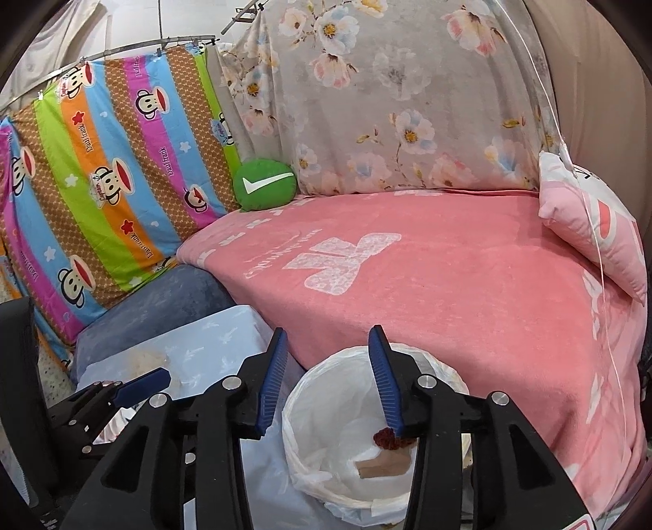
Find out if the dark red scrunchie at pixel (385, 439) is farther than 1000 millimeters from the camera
No
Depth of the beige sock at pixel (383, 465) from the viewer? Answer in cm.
36.9 centimeters
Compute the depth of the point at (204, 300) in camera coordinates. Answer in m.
0.858 meters
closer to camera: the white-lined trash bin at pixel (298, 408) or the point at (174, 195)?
The white-lined trash bin at pixel (298, 408)
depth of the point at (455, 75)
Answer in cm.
53.4 centimeters
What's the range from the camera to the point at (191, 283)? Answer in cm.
85.5 centimeters
